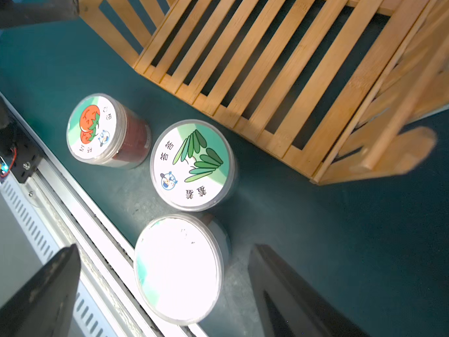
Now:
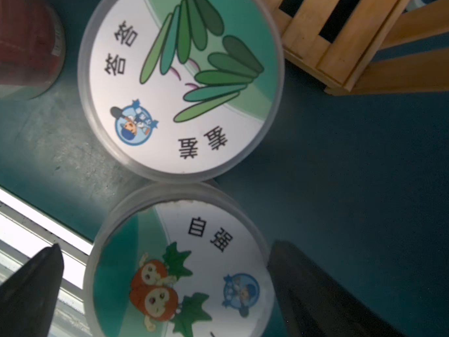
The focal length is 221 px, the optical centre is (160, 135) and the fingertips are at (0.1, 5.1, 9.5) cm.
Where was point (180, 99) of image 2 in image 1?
[187, 172]
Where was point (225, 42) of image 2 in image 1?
[207, 150]
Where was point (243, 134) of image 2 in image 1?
[213, 191]
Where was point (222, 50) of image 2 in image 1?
[205, 153]
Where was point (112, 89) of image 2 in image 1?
[162, 166]
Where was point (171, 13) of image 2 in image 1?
[186, 138]
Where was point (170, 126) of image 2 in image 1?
[182, 183]
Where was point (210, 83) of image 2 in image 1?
[200, 167]
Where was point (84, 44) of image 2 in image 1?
[154, 147]
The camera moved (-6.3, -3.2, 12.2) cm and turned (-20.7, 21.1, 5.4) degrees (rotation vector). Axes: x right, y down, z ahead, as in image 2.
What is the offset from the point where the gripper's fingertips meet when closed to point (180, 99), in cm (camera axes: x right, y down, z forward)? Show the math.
In image 1: (187, 172)
Lens distortion: small
Without the rotation = (187, 172) rotated by (20.7, -21.1, -5.4) degrees = (103, 92)
Disparity in x = 103 − 180 = -77 px
Pixels from centre = 103 − 160 = -57 px
Depth = (focal length × move right − pixels from centre × move ahead) / disparity = (221 × (-6.3) − (-57) × 12.2) / (-77) = (-1392.3 − (-695.4)) / (-77) = -696.9 / (-77) = 9.1 cm
Right of the camera = (x − centre x) × depth / focal length = (180 − 160) × 9.1 / 221 = 0.8 cm
Down from the camera = (y − centre y) × depth / focal length = (99 − 135) × 9.1 / 221 = -1.5 cm
From the fingertips = (right, down, depth) − fingertips = (0.8, -1.5, 9.1) − (0.1, 5.1, 9.5) = (0.7, -6.6, -0.4) cm
If I closed now, would that point be between the fingertips? no
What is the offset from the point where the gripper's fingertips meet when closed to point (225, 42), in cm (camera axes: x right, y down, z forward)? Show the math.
In image 1: (207, 150)
Lens distortion: small
Without the rotation = (207, 150) rotated by (20.7, -21.1, -5.4) degrees = (121, 67)
Disparity in x = 121 − 225 = -104 px
Pixels from centre = 121 − 160 = -39 px
Depth = (focal length × move right − pixels from centre × move ahead) / disparity = (221 × (-6.3) − (-39) × 12.2) / (-104) = (-1392.3 − (-475.8)) / (-104) = -916.5 / (-104) = 8.8 cm
Right of the camera ≈ 2.6 cm
Down from the camera ≈ -3.4 cm
From the fingertips = (right, down, depth) − fingertips = (2.6, -3.4, 8.8) − (0.1, 5.1, 9.5) = (2.5, -8.5, -0.7) cm
If I closed now, would that point be between the fingertips? no
